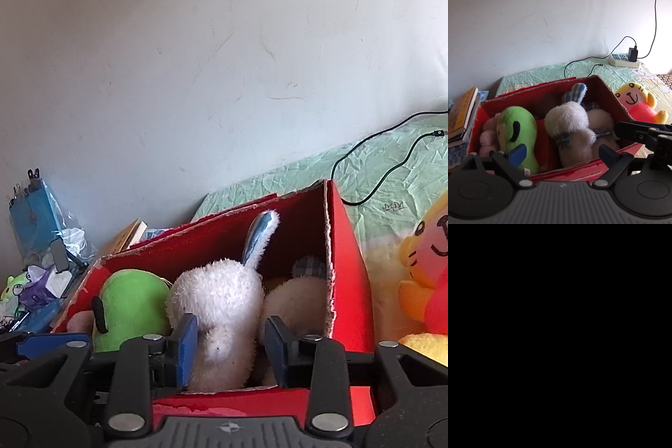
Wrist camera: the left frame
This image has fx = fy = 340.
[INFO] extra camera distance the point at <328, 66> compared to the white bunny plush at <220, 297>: 12.9 in
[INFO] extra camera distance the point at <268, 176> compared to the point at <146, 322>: 16.0 in
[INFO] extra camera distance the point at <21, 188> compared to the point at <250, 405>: 30.7 in
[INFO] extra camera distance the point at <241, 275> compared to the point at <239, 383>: 1.6 in
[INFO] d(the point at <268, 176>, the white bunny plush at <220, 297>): 19.2 in
